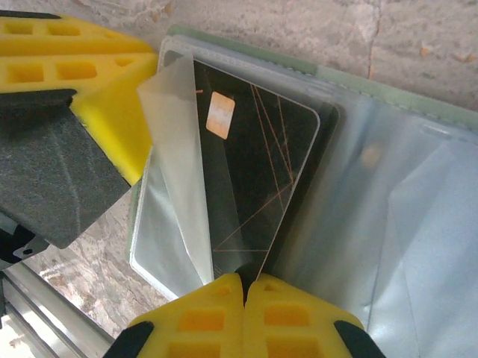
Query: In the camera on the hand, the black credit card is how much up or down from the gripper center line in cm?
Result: 4.1 cm up
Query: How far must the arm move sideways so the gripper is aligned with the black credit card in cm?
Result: 0.3 cm to the right
